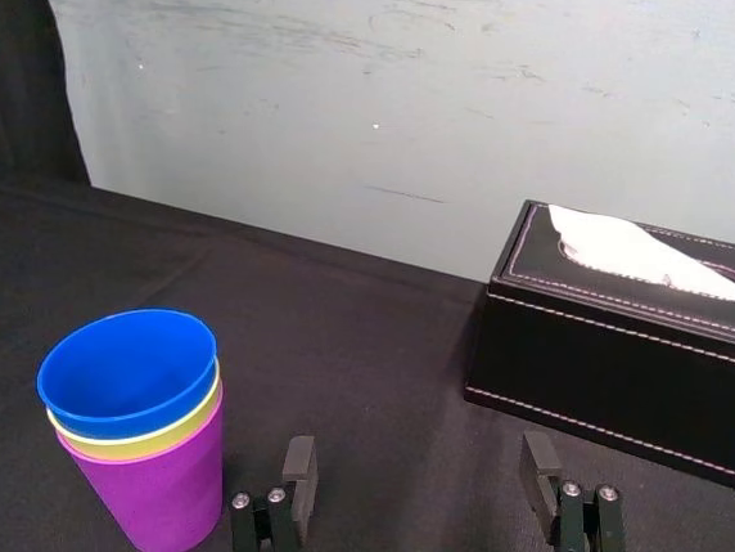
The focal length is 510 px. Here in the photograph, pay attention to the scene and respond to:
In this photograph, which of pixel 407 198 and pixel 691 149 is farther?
pixel 407 198

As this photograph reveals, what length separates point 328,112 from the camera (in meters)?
0.716

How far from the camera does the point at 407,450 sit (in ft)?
0.961

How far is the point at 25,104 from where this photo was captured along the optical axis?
2.546 ft

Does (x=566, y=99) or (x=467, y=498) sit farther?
(x=566, y=99)

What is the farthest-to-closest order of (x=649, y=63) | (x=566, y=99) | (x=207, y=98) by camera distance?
1. (x=207, y=98)
2. (x=566, y=99)
3. (x=649, y=63)

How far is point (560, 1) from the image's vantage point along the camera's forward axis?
54.4cm

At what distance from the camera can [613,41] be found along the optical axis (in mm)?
540

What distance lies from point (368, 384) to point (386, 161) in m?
0.445

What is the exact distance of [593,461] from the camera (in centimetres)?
29.1

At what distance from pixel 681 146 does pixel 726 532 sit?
0.446 meters

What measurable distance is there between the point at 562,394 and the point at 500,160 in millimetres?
421

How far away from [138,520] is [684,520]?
27.3 centimetres

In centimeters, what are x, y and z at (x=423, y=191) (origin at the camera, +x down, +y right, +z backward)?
(-11.9, 7.9, -71.5)

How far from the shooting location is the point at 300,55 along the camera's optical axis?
69.5 cm

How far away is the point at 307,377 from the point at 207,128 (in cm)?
59.7

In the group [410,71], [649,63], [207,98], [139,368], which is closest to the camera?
[139,368]

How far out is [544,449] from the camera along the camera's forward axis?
163 millimetres

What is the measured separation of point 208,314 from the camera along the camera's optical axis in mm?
395

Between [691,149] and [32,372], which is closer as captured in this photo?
[32,372]

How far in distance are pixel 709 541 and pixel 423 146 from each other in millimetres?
545

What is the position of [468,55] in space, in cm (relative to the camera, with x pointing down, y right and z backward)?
(-26.3, 12.1, -60.8)

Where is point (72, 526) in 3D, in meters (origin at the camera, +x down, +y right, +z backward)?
(0.122, -0.143, -0.245)
